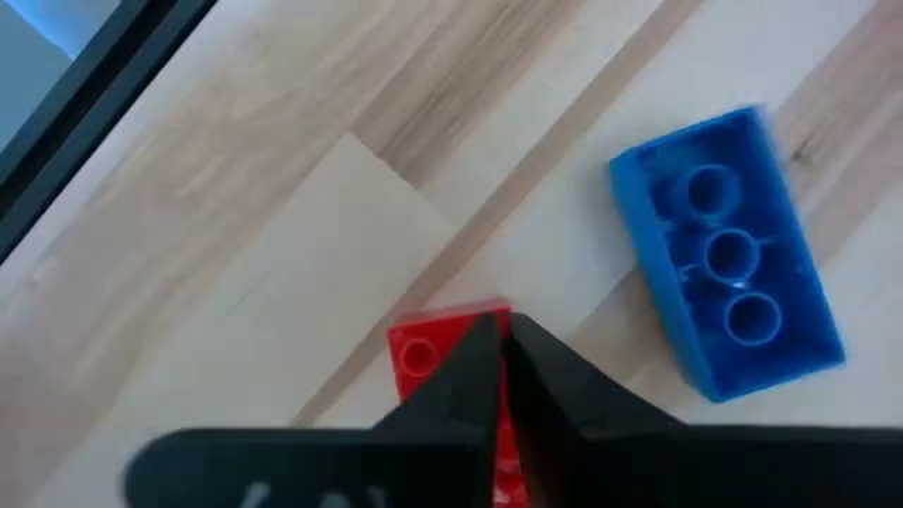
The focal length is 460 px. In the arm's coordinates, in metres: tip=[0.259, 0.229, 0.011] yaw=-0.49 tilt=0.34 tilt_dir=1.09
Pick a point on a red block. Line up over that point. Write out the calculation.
Red block: pixel (425, 333)
Where the gripper would land: (497, 319)
Offset right in the picture: about -0.018 m
Offset up in the picture: about 0.000 m
Picture right, in the arm's axes = (cos(yaw), sin(yaw)) = (cos(-0.49), sin(-0.49)) = (0.882, -0.471)
Picture up, in the arm's axes = (-sin(yaw), cos(yaw)) = (0.471, 0.882)
Move = offset right * picture right + offset up * picture up = -0.018 * (0.882, -0.471) + 0.000 * (0.471, 0.882) = (-0.016, 0.008) m
New position = tip + move = (0.259, 0.229) + (-0.016, 0.008) = (0.243, 0.237) m
Distance to move = sqrt((-0.016)^2 + 0.008^2) = 0.018 m
Lined up to begin with (within 0.02 m)? 0.018 < 0.02, so yes
